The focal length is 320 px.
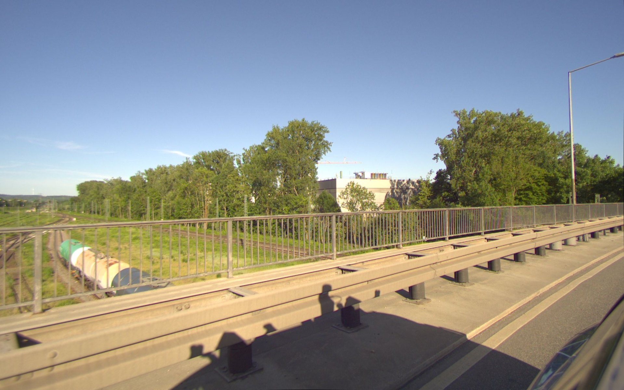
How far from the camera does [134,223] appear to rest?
4477 mm

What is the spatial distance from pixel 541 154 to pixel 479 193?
2352 centimetres

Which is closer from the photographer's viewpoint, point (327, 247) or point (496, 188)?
point (496, 188)

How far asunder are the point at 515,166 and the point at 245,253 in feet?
171

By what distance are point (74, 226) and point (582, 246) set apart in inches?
448

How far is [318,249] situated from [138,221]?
2500 inches

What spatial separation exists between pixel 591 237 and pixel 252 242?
73341 millimetres

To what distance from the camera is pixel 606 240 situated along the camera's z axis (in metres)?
10.0

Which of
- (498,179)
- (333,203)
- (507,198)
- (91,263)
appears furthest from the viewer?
(333,203)

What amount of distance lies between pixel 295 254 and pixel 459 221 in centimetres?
5214

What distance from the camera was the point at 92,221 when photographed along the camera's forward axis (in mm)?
4145

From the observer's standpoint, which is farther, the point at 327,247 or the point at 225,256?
the point at 327,247

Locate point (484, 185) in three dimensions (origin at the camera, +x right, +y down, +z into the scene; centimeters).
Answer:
(3216, -95, 5874)

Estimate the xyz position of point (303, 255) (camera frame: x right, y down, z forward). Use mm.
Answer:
(-835, 11287, 59016)

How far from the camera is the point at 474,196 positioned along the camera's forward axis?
63853mm

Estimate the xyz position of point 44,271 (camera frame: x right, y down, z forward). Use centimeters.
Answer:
(-3890, 1139, 4765)

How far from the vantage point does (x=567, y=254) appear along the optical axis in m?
7.58

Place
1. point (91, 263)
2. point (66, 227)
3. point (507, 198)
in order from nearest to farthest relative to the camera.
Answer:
point (66, 227) < point (91, 263) < point (507, 198)

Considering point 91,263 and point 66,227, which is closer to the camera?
point 66,227

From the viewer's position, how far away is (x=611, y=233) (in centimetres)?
1149

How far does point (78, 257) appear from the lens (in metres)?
40.1

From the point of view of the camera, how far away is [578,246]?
341 inches

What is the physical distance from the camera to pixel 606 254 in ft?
26.0
